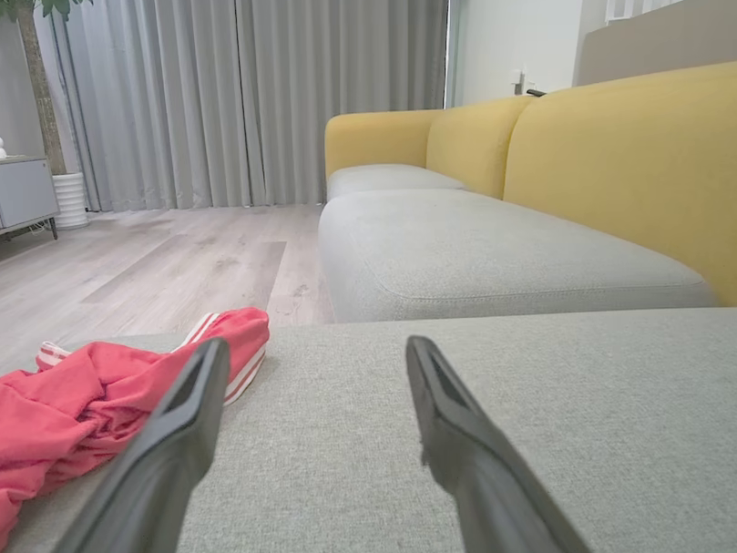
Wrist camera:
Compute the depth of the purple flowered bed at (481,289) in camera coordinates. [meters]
Not in the image.
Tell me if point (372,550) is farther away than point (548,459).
No.
